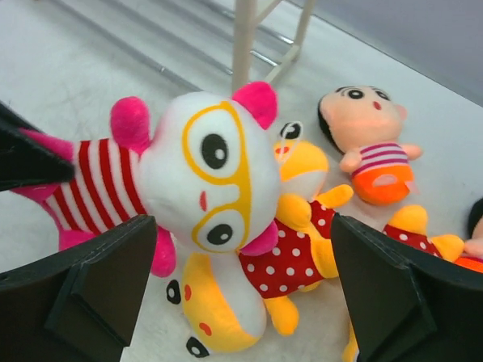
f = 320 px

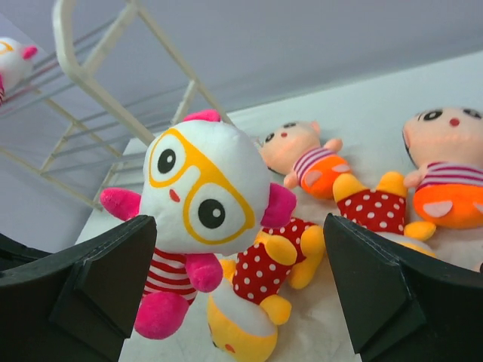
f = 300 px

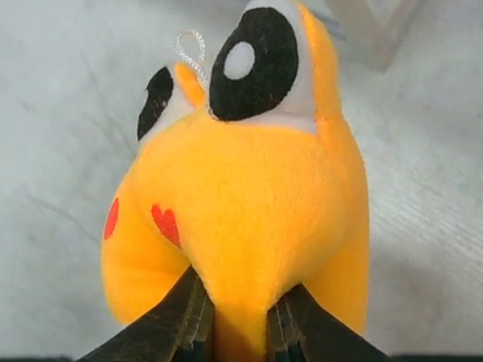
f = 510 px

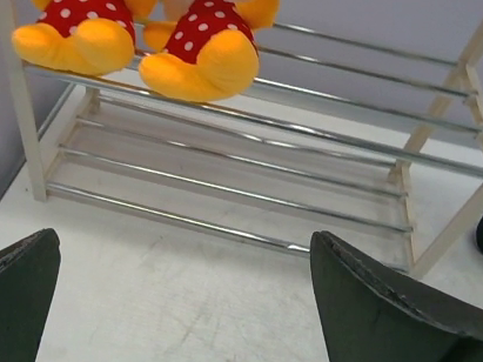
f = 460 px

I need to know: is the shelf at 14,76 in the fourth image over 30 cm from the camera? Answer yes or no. Yes.
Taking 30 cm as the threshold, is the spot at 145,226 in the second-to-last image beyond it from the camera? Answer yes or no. No.
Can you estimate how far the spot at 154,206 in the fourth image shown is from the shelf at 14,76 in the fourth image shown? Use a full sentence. distance from the shelf at 14,76 in the fourth image shown to the spot at 154,206 in the fourth image shown is roughly 22.6 cm
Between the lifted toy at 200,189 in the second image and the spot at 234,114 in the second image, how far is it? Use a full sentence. The direct distance between the spot at 234,114 in the second image and the lifted toy at 200,189 in the second image works out to 61.5 cm.
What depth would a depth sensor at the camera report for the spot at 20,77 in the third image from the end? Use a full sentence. The spot at 20,77 in the third image from the end has a depth from the camera of 59.5 cm.
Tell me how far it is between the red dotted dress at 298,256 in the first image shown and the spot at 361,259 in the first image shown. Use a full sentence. The actual distance between the red dotted dress at 298,256 in the first image shown and the spot at 361,259 in the first image shown is close to 22.1 cm.
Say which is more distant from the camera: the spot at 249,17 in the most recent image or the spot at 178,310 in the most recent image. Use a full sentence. Of the spot at 249,17 in the most recent image and the spot at 178,310 in the most recent image, the one with the larger depth is the spot at 178,310 in the most recent image.
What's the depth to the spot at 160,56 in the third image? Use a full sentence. The depth of the spot at 160,56 in the third image is 44.7 cm.
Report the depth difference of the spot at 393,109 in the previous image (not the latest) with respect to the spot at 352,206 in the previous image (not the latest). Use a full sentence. Seen from the camera, the spot at 393,109 in the previous image (not the latest) lies further off than the spot at 352,206 in the previous image (not the latest) by about 21.9 cm.
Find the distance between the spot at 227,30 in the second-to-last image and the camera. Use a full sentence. From the lens, the spot at 227,30 in the second-to-last image is about 42.1 cm away.
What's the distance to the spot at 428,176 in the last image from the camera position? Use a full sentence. The photo places the spot at 428,176 in the last image at a depth of 69.2 cm.
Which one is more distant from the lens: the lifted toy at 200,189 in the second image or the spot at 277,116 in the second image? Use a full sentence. Of the pair the lifted toy at 200,189 in the second image and the spot at 277,116 in the second image, the one farther out is the spot at 277,116 in the second image.
